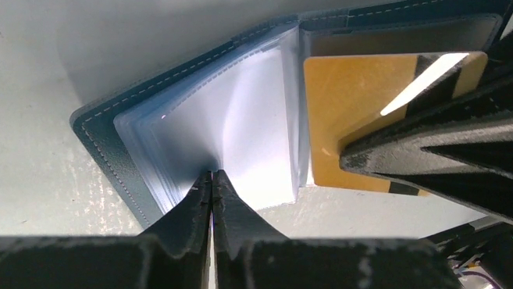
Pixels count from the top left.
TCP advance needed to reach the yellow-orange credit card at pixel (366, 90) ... 8 mm
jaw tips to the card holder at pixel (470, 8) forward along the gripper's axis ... 23 mm
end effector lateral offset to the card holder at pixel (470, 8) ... right by 88 mm
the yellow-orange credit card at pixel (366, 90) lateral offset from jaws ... right by 57 mm
